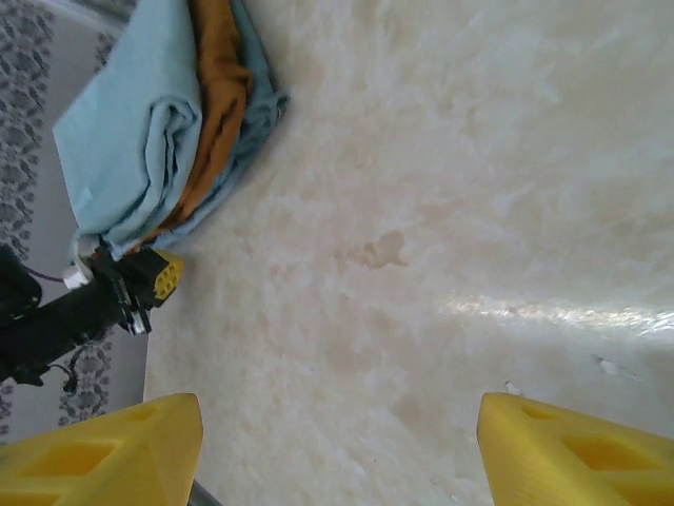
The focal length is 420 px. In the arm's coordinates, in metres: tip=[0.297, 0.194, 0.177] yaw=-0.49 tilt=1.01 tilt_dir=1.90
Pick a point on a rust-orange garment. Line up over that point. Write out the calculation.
Rust-orange garment: at (225, 81)
Going straight down, the gripper lands at: (594, 365)
Error right in the picture ≈ -0.257 m
Error up in the picture ≈ 0.245 m
Picture right, in the arm's axes = (cos(yaw), sin(yaw)) = (cos(-0.49), sin(-0.49)) = (0.882, -0.471)
Picture up, in the arm's axes = (-sin(yaw), cos(yaw)) = (0.471, 0.882)
Move = error right × picture right + error up × picture up = -0.257 × (0.882, -0.471) + 0.245 × (0.471, 0.882) = (-0.111, 0.337) m
Target = tip + move = (0.297, 0.194) + (-0.111, 0.337) = (0.186, 0.531) m
Length of the move = √((-0.111)² + 0.337²) = 0.355 m
Lined up to begin with (within 0.02 m)? 0.355 ≥ 0.02, so no
